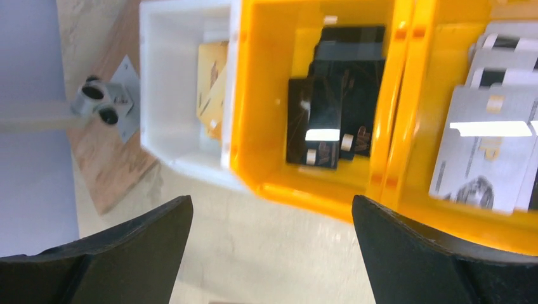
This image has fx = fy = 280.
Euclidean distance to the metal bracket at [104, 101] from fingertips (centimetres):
35
